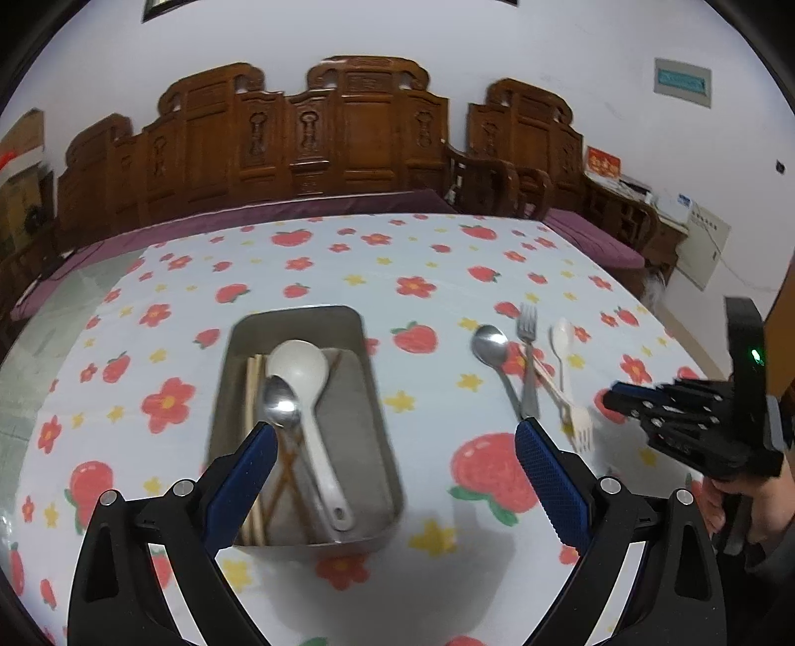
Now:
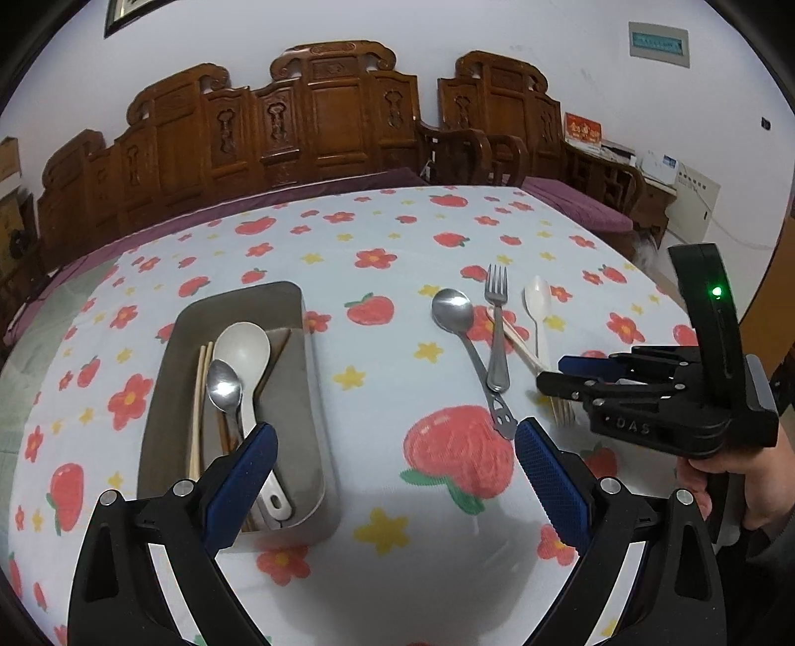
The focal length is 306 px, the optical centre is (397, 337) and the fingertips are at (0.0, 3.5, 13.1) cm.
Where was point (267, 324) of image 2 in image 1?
[321, 344]
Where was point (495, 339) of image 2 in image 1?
[527, 374]
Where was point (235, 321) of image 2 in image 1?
[289, 338]
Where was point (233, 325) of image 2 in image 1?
[287, 342]
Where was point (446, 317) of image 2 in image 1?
[486, 353]
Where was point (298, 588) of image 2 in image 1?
[356, 592]
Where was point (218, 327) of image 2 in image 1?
[271, 342]
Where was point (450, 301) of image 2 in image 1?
[490, 338]
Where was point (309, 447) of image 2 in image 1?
[367, 464]
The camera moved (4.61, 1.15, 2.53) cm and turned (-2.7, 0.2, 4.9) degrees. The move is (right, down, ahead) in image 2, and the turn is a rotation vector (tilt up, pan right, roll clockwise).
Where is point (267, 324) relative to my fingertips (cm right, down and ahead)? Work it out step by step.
Same point in image 1: (321, 344)
Lens distortion: too large to triangulate
Depth by eye ≈ 28.3 cm
Right of the camera ≈ -12.9 cm
Down from the camera ≈ -1.3 cm
Offset = (right, down, depth) - fingertips = (-12.9, -1.3, 28.3) - (0.0, 3.5, 13.1) = (-12.9, -4.8, 15.2) cm
Would closing now pinch that exact spot? no
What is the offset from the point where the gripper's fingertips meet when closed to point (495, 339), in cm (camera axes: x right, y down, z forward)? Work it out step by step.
Same point in image 1: (527, 374)
Lens distortion: too large to triangulate
Depth by eye ≈ 27.5 cm
Right of the camera ≈ 9.2 cm
Down from the camera ≈ 0.2 cm
Offset = (right, down, depth) - fingertips = (9.2, 0.2, 27.5) - (0.0, 3.5, 13.1) = (9.2, -3.3, 14.4) cm
Would closing now pinch that exact spot? no
